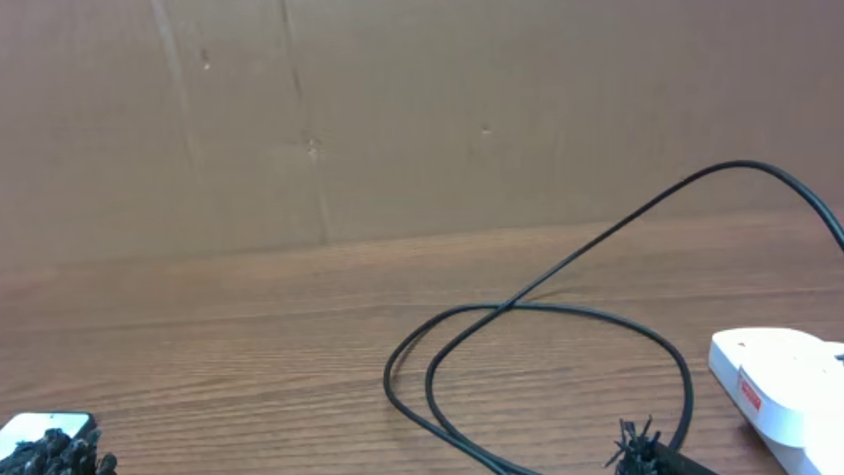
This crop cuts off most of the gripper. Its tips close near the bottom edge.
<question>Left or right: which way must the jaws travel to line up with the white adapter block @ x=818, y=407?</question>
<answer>right</answer>
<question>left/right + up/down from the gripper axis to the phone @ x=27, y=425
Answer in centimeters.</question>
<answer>left by 25.5 centimeters / down by 21.1 centimeters</answer>
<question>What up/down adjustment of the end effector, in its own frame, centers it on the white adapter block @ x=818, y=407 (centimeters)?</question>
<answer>down by 9.7 centimeters</answer>
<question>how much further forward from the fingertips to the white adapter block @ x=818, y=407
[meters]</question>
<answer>0.135 meters</answer>
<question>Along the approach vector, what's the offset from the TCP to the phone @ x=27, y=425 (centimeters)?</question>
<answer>24.9 centimeters</answer>
